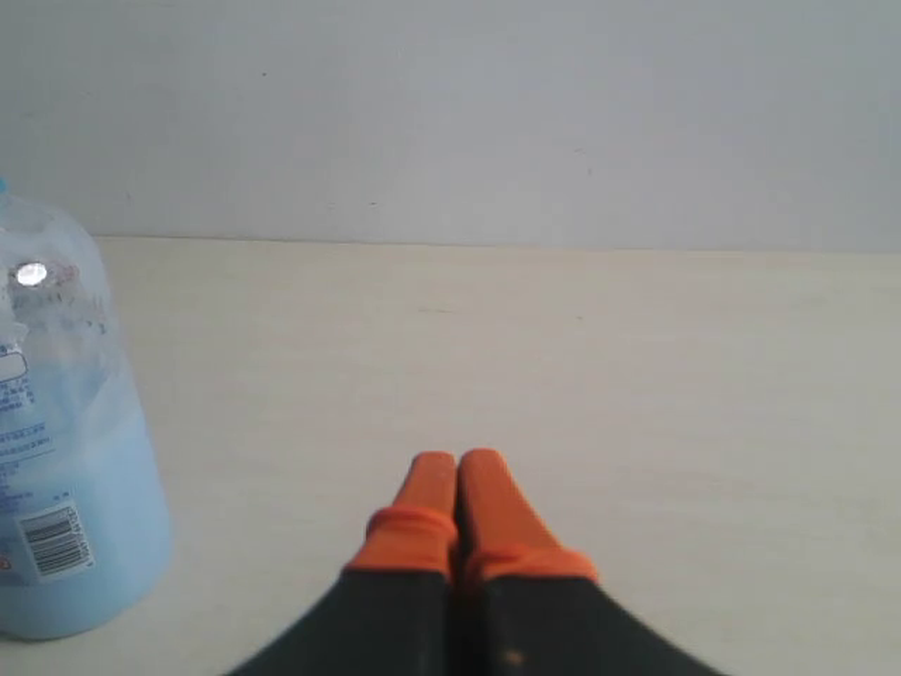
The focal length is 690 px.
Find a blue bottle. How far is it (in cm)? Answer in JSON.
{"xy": [64, 464], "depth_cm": 27.7}
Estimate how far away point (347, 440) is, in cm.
43.7
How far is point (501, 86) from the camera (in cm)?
62.0
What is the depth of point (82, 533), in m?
0.29
